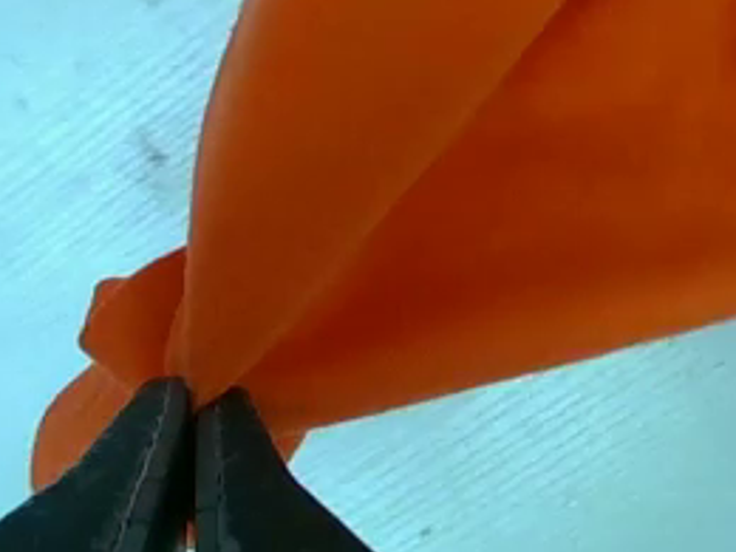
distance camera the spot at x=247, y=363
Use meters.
0.155 meters.

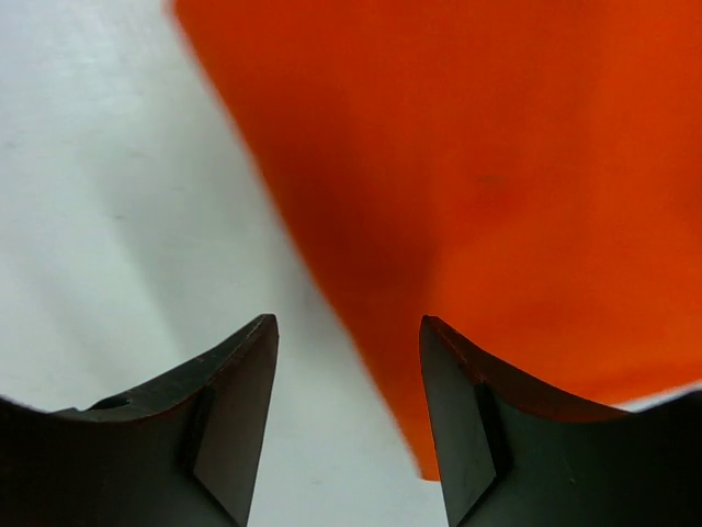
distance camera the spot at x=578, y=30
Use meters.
0.147 meters.

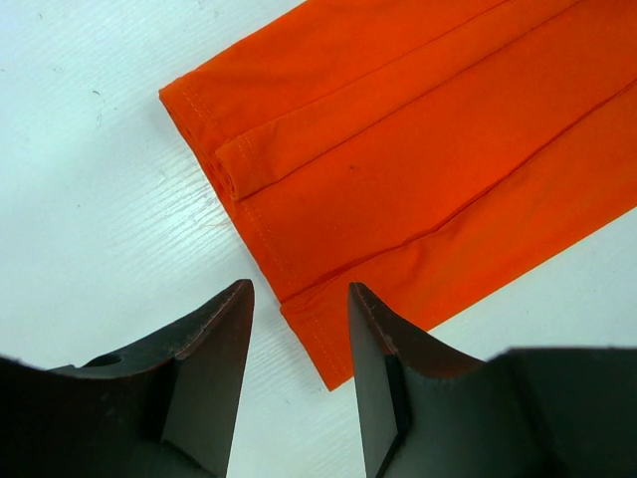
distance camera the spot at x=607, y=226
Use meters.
0.285 meters.

